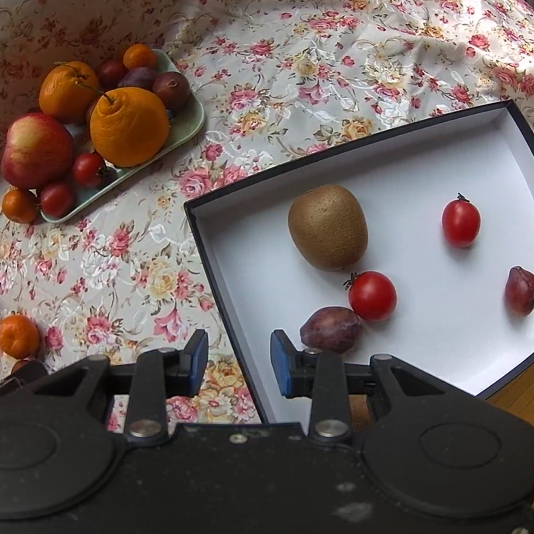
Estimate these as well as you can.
[request] With x increasing to the right across the image, is the x-coordinate of the plum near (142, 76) greater than that of the kiwi?
[reply] No
[request] From the camera's view, to catch the red apple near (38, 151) before it topples sideways into the plum, put the support on its right or left side?
[reply] Right
[request] After turning the picture upside down, would the kiwi end up nearer the bottom edge than the plum?
[reply] No
[request] Horizontally in the camera view, the space between the red apple and the kiwi lies on which side of the red apple, right or left?
[reply] Right
